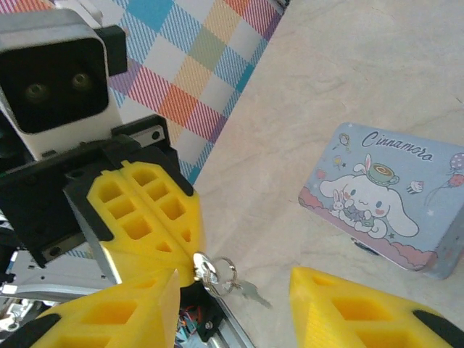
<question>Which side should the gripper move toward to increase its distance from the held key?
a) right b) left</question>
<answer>a</answer>
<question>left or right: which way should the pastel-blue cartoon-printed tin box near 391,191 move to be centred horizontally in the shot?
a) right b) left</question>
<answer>b</answer>
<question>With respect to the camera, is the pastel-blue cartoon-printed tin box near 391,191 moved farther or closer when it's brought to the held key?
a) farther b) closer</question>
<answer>b</answer>
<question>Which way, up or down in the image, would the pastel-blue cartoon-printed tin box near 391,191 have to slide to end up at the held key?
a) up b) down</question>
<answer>b</answer>
